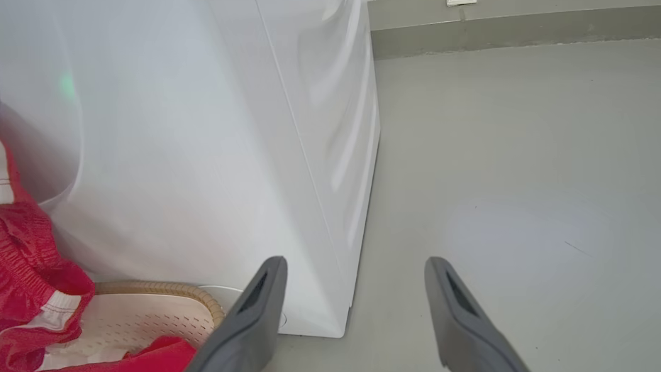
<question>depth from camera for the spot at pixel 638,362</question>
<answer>33.2 centimetres</answer>
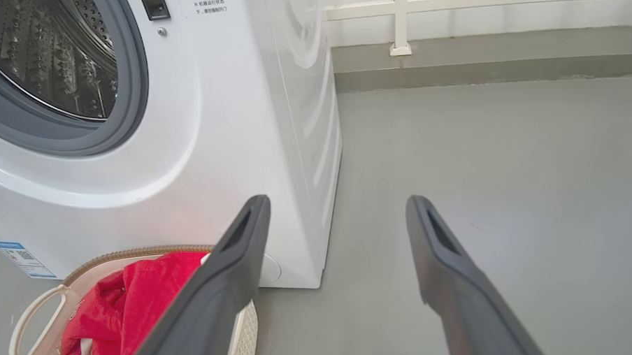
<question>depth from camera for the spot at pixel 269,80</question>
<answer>36.6 centimetres</answer>
